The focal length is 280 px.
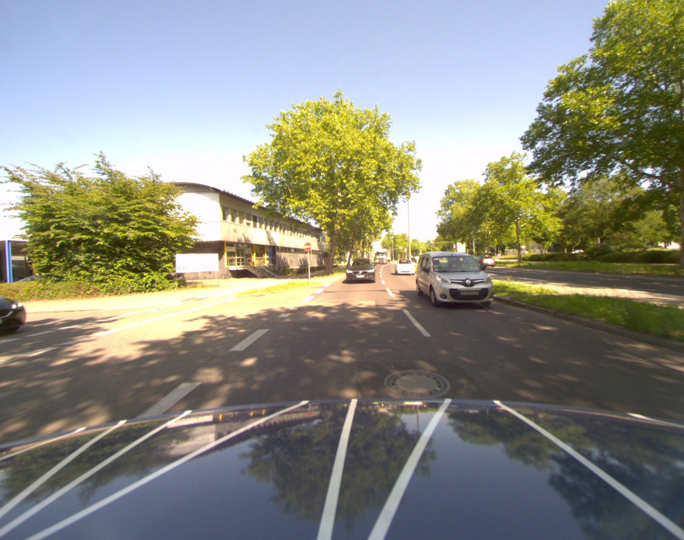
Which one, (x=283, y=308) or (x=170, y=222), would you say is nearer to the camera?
(x=283, y=308)

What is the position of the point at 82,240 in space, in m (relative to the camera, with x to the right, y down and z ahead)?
(-14.17, -1.65, 15.88)

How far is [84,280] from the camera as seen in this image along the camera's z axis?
54.6 feet

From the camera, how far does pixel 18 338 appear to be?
7.44 m

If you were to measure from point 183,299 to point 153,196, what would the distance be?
32.2ft

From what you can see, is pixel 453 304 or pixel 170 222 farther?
pixel 170 222

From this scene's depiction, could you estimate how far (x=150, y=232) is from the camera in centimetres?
1816

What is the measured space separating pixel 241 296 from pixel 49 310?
8.23 meters

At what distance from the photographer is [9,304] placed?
7.48 metres

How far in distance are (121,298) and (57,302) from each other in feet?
10.4

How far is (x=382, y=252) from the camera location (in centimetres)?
7059

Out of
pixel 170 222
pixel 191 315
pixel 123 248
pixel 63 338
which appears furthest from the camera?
pixel 170 222

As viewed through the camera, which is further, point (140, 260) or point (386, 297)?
point (140, 260)

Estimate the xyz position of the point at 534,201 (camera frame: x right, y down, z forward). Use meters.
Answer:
(22.62, -8.05, 31.11)

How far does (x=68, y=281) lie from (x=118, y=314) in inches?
365

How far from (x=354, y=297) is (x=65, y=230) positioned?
55.4 feet

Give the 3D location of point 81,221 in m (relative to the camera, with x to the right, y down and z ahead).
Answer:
(-13.72, -2.60, 15.26)

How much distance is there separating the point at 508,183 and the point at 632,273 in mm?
20773

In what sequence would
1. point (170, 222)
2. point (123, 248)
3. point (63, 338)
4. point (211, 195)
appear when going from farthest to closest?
point (211, 195), point (170, 222), point (123, 248), point (63, 338)

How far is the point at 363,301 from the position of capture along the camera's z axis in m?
10.9

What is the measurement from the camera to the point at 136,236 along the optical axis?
16685 millimetres

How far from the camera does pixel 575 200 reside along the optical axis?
117 ft

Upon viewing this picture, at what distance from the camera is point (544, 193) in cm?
3238
